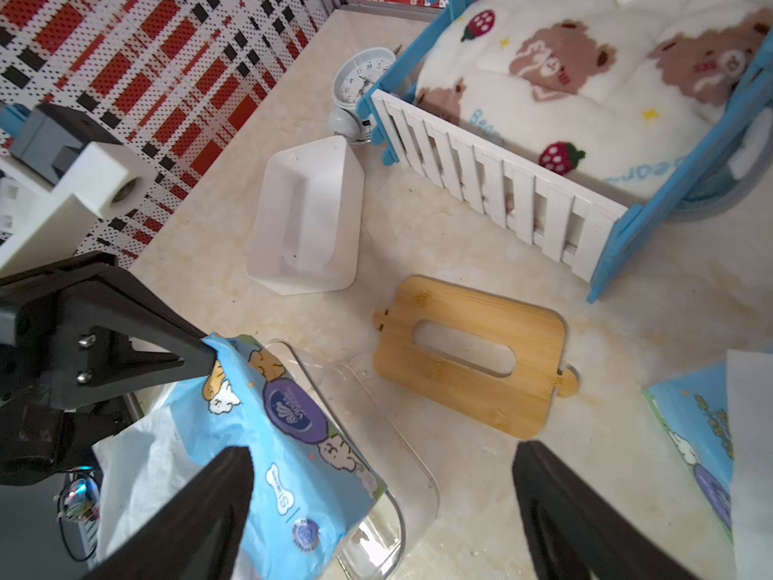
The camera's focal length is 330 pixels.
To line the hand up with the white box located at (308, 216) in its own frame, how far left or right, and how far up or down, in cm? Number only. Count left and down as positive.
10.5, 4.2

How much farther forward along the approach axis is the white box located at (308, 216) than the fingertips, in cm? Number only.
40.0

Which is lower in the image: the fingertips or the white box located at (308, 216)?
the fingertips

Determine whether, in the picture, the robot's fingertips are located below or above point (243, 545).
above

